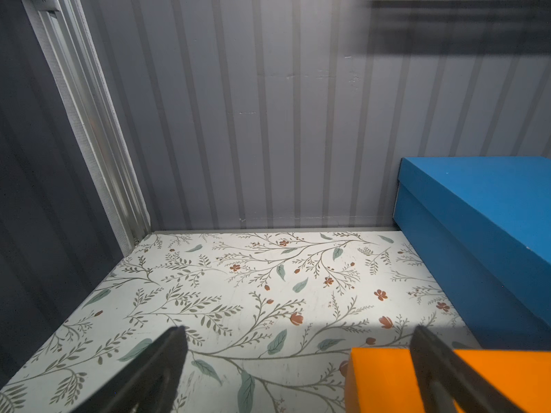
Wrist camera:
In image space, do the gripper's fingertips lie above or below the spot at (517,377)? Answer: above
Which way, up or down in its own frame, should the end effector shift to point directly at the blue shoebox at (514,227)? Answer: down
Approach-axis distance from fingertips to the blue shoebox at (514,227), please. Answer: 127 mm
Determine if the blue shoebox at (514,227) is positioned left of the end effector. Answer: no
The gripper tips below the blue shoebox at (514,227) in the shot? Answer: yes
